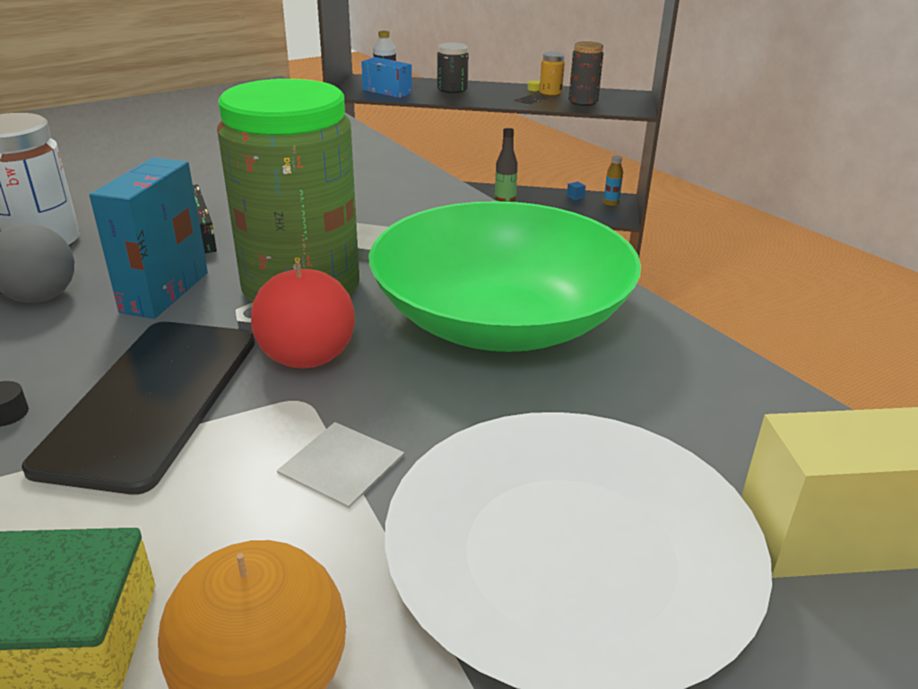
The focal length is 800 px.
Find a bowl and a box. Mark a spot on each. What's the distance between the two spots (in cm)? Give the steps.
Bowl: at (504, 273), depth ≈ 62.1 cm
Box: at (150, 236), depth ≈ 54.6 cm
Gap in the image plane ≈ 24.7 cm
Depth gap = 62.1 - 54.6 = 7.5 cm
Total distance = √(gap in the image plane² + depth gap²) = √(24.7² + 7.5²) = 25.8 cm
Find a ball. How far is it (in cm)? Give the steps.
Position in the image: (34, 263)
Edges: (37, 224), (37, 302)
Size in the image = 302 - 224 = 78 px
Actual size ≈ 5.5 cm
Depth = focal length × actual size / size in the image = 800 × 5.5 / 78 = 56.4 cm
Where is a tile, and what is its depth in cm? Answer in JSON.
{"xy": [341, 464], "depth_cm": 43.9}
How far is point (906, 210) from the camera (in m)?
2.624
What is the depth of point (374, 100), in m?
2.082
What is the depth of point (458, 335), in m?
0.495
